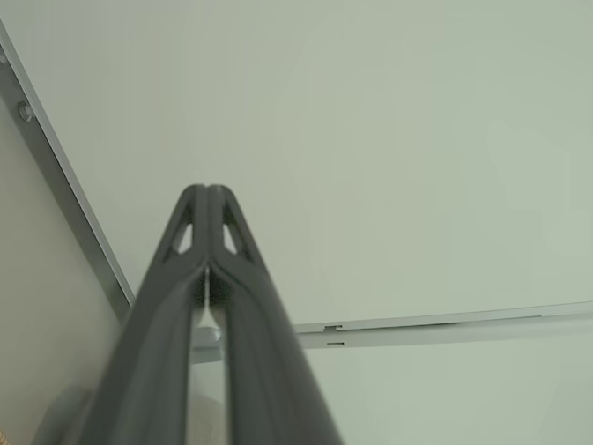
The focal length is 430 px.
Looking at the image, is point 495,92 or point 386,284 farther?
point 386,284

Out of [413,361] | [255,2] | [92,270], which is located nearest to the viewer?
[255,2]

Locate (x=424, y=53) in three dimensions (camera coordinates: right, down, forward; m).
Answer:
(0.157, -0.211, 0.573)

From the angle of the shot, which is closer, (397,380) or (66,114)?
(66,114)

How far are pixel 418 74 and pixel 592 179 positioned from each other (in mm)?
296

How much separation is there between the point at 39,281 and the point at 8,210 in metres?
0.133

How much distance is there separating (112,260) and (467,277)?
0.628 m

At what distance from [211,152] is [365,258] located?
1.067ft

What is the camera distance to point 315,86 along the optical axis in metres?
0.599

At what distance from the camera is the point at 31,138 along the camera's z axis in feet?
2.180

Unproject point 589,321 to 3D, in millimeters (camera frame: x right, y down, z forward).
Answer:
(494, 166, 880)

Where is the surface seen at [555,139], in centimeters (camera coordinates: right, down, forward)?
(33.7, -11.2, 65.0)

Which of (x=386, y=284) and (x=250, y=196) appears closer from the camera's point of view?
(x=250, y=196)

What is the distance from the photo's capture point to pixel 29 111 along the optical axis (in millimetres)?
644

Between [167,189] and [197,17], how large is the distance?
0.928 feet

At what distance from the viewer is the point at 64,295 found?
72.7 cm

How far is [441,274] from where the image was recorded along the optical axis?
2.695 ft

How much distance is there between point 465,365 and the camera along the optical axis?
96.9cm

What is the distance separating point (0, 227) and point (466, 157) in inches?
26.87

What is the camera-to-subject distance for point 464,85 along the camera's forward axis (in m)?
0.601

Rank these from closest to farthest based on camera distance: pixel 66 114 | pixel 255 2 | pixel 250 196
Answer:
pixel 255 2 → pixel 66 114 → pixel 250 196

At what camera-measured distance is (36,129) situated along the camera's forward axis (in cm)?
68.0

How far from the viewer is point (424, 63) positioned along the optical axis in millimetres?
583
